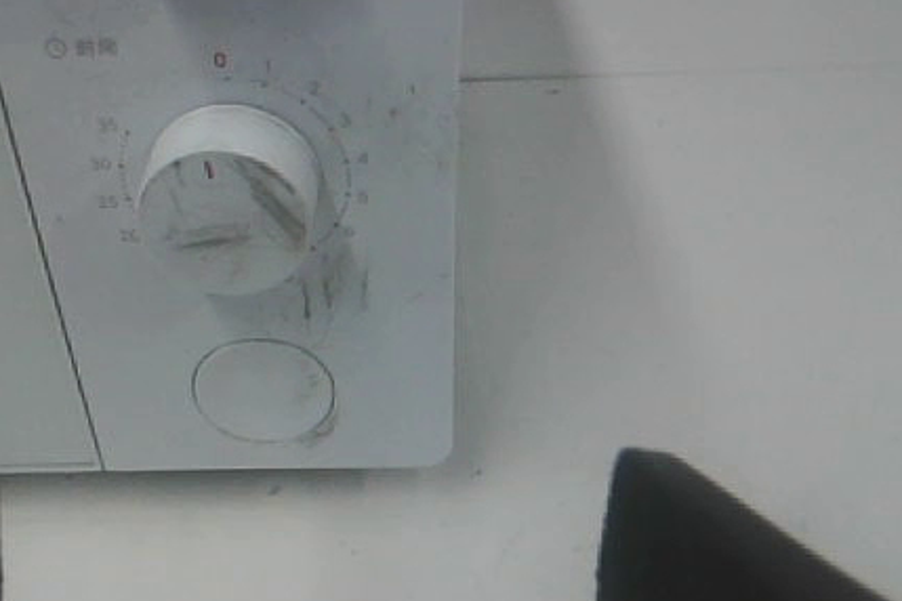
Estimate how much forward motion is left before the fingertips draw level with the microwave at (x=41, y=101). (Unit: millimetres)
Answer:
112 millimetres
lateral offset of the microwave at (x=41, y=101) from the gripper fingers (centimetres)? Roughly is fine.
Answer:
5 centimetres left
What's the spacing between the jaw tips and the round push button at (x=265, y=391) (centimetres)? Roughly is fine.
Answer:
14 centimetres
